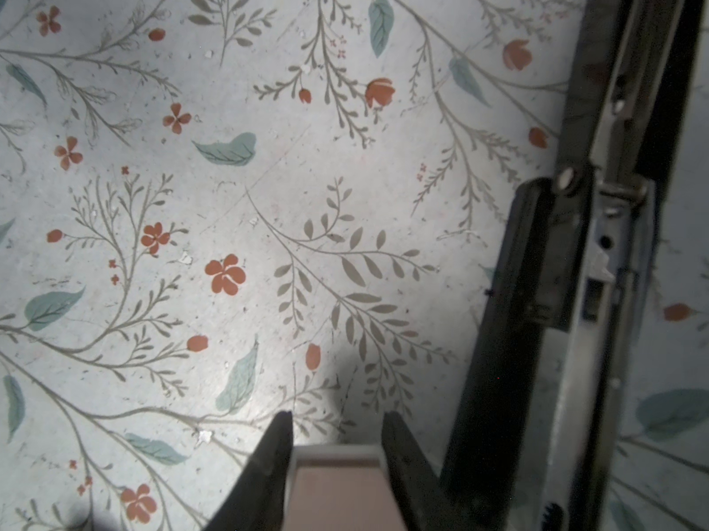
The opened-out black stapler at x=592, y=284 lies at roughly 8.5 centimeters from the camera.
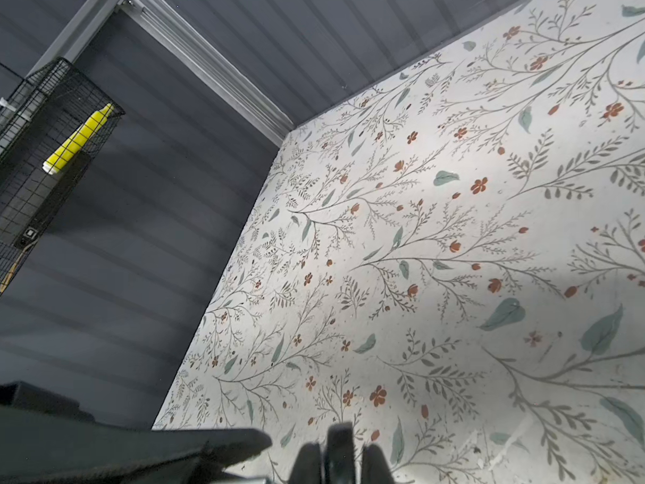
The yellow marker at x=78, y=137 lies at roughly 48.5 centimeters from the camera.
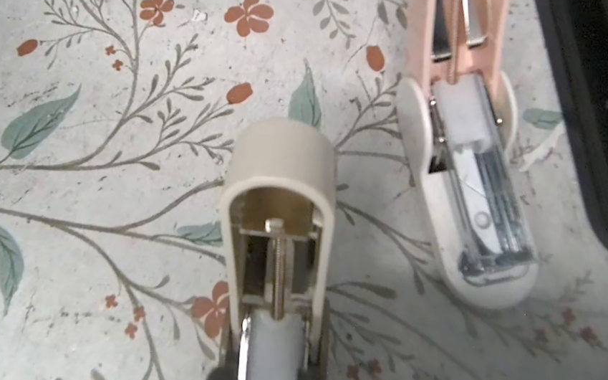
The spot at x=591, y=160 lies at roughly 15.5 centimeters from the camera.
